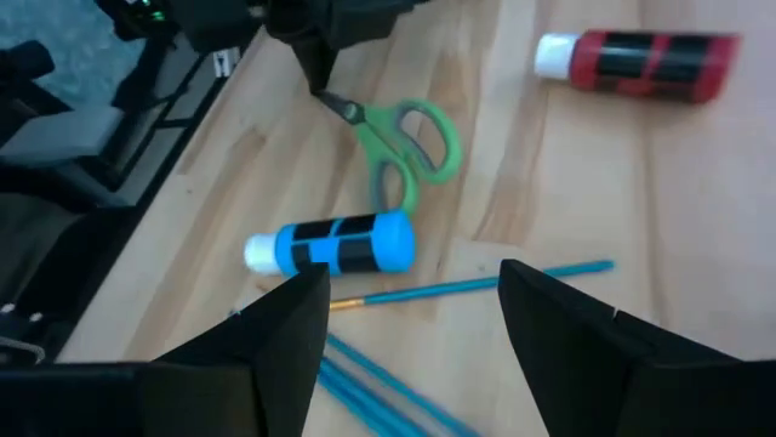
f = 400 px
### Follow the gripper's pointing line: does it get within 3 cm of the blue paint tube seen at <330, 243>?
no

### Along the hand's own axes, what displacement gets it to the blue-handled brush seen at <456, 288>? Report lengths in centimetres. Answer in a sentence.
Measured from the fingertips in the gripper's own frame, the blue-handled brush seen at <456, 288> lies 2.6 cm right, 5.4 cm down and 8.6 cm forward.

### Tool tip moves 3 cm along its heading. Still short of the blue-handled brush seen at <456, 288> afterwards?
yes

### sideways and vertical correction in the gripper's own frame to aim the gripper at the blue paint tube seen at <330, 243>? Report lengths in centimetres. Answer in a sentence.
In the tool frame, pointing the fingers straight at the blue paint tube seen at <330, 243> calls for a shift of 4.1 cm left and 3.4 cm down.

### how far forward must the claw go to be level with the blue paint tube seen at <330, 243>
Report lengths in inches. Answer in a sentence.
Counting only the direction the gripper points, the blue paint tube seen at <330, 243> is ahead of the jaw tips by 4.0 in.

